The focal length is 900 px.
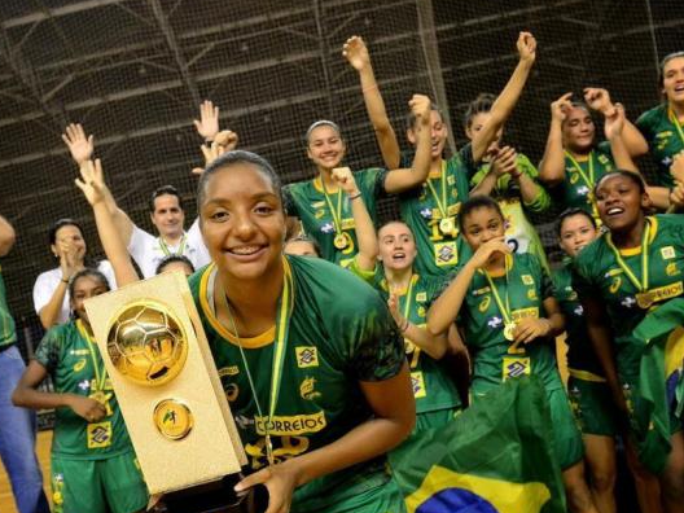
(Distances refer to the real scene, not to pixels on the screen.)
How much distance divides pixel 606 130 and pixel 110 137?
1024 centimetres

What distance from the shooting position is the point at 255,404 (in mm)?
2084

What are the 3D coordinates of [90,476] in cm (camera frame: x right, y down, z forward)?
(-116, 101, 417)

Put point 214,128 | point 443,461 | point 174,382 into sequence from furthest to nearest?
point 214,128 → point 443,461 → point 174,382

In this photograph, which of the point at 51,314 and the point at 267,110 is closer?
the point at 51,314

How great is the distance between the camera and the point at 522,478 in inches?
135

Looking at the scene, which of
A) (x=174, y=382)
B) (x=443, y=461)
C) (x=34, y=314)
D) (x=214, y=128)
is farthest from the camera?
(x=34, y=314)

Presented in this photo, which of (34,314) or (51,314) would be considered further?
(34,314)

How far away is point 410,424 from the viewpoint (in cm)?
212

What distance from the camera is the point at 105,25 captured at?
12210 millimetres

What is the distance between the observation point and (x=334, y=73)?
42.8 feet

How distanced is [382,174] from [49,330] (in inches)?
76.1

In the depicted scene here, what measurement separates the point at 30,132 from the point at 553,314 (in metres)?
11.2

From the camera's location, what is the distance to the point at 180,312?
6.00 ft

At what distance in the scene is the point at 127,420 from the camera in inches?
73.0

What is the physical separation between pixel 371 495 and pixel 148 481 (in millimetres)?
563

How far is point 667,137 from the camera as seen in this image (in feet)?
16.3

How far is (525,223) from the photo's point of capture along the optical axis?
495cm

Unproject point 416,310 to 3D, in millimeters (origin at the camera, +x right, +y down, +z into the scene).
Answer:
(341, 246, 4139)

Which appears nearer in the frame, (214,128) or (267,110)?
(214,128)

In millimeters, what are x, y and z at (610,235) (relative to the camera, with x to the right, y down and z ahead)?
(1164, -93, 3908)

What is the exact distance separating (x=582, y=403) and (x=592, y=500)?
45 cm

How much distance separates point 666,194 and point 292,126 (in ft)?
30.3
